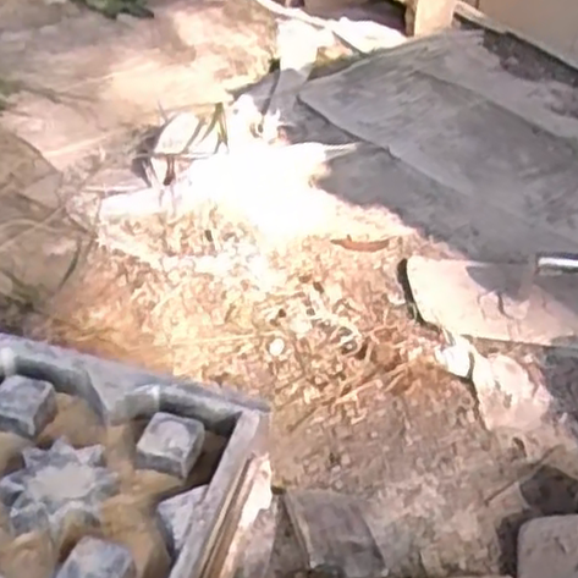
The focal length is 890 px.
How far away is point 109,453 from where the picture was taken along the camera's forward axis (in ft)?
2.203

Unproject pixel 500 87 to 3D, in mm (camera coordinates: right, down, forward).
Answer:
(343, -327, 1436)

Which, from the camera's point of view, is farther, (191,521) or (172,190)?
(172,190)

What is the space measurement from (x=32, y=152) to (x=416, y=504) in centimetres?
68.8

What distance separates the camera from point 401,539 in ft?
2.456

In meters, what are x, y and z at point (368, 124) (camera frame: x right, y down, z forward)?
(0.115, -0.239, 1.281)

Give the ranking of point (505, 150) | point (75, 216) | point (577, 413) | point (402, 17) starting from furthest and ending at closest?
point (402, 17)
point (505, 150)
point (75, 216)
point (577, 413)

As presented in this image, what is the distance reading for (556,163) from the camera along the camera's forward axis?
125.0 cm

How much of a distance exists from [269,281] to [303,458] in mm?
247

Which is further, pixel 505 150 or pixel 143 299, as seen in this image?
pixel 505 150

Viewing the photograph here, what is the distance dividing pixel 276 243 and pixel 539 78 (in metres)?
0.670

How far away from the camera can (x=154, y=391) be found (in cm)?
68.6

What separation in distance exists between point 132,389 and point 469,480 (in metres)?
0.315

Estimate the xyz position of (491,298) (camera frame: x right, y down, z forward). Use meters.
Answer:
(0.223, 0.010, 0.987)

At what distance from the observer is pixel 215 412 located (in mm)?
682

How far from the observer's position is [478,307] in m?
0.970

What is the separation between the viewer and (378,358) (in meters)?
0.885

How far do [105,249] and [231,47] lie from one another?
1.924 feet

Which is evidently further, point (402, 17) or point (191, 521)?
point (402, 17)

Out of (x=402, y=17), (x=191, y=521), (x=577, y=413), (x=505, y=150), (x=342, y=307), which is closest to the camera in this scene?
(x=191, y=521)

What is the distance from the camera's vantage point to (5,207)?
1069 millimetres

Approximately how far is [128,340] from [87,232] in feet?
0.622

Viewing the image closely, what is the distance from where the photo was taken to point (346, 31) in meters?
1.550
